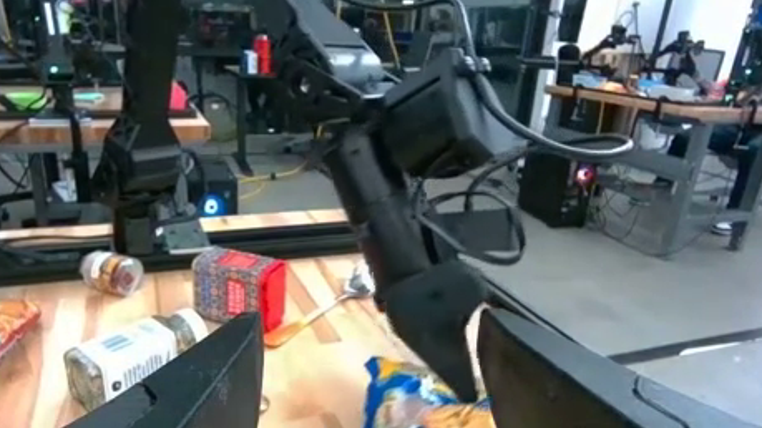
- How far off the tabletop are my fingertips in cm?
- 22.7 centimetres.
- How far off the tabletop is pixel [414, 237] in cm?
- 14.6 centimetres.
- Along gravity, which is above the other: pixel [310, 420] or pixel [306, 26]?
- Pixel [306, 26].
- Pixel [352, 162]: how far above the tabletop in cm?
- 19.1 centimetres.
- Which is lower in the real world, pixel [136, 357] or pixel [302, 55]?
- Pixel [136, 357].
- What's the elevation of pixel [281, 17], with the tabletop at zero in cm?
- 28.3 centimetres.
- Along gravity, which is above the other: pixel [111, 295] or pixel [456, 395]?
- Pixel [456, 395].
